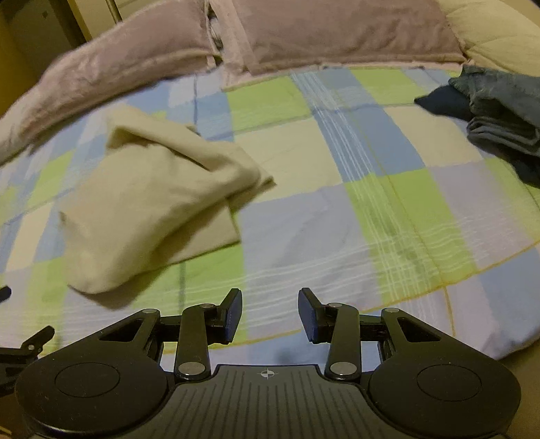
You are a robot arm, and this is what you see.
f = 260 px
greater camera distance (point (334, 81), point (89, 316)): Point (334, 81).
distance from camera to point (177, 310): 26.5 cm.
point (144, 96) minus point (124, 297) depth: 30.7 cm.
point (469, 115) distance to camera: 37.0 cm.
